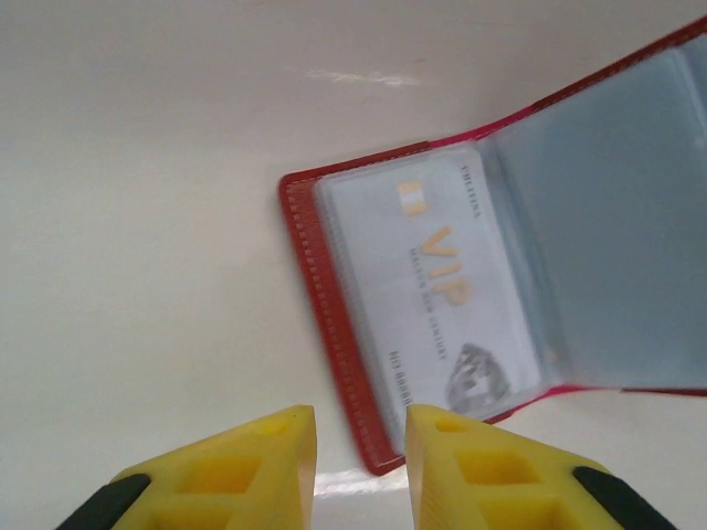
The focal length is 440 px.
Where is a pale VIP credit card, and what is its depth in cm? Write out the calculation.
Location: (425, 278)
Edges: (351, 316), (511, 271)
Apparent size = sqrt((511 - 351)^2 + (316 - 271)^2) = 166 px
True size ≈ 6.3 cm
Depth = focal length * true size / apparent size = 440 * 6.3 / 166 = 16.7 cm
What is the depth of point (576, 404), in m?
0.166
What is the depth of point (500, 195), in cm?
16.3
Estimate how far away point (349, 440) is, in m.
0.149
